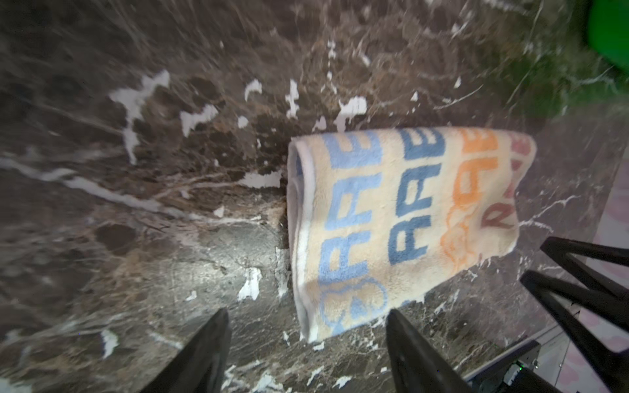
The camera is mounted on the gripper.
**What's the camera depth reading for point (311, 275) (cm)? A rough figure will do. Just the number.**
15

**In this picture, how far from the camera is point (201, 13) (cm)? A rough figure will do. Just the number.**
11

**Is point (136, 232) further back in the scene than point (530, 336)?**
no

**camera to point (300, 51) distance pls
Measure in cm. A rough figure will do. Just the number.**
13

